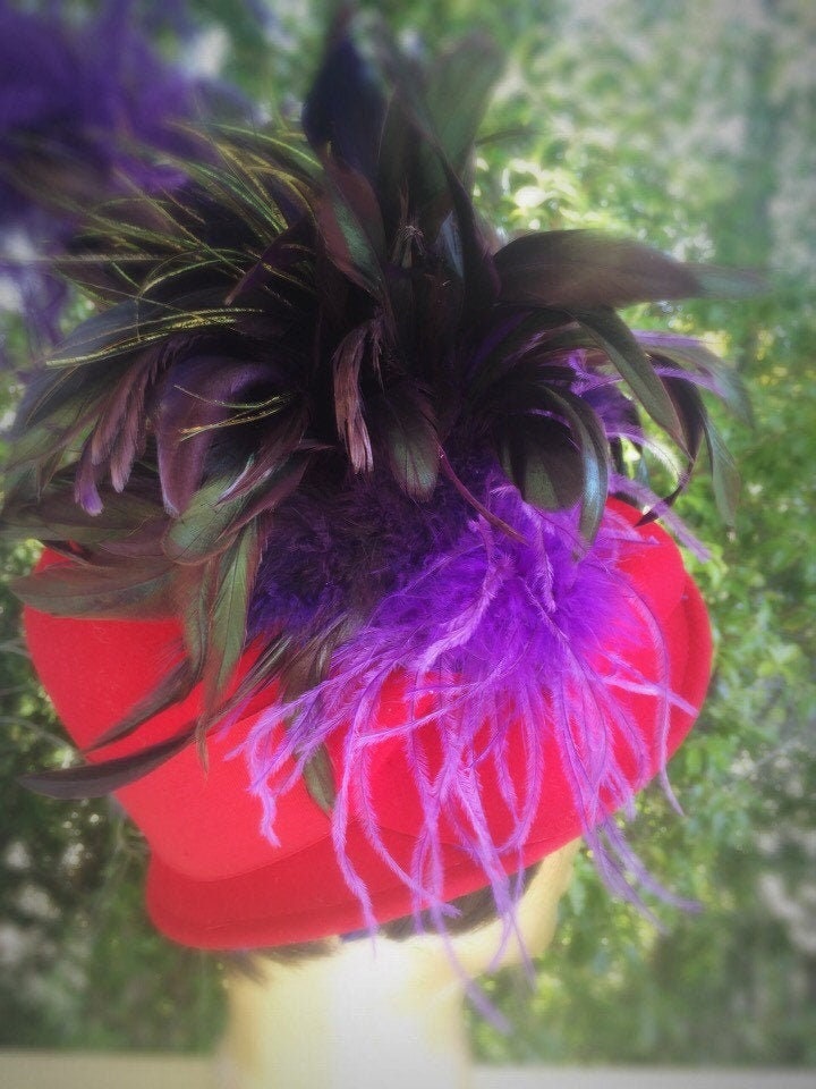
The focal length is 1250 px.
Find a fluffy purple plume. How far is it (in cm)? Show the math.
Location: (484, 693)
Opposite edges: (270, 836), (640, 543)
Span in pixels = √((640 - 270)² + (836 - 543)²) = 472 px
True span ≈ 17.7 cm
Depth = focal length · true span / span in pixels = 1250 · 17.7 / 472 = 46.9 cm
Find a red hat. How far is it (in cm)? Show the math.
Location: (303, 863)
Opposite edges: (127, 807), (699, 705)
Span in pixels = √((699 - 127)² + (807 - 705)²) = 581 px
True span ≈ 23.2 cm
Depth = focal length · true span / span in pixels = 1250 · 23.2 / 581 = 49.9 cm
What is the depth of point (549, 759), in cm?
47.8
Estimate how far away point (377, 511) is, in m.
0.462
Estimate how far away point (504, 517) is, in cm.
46.7
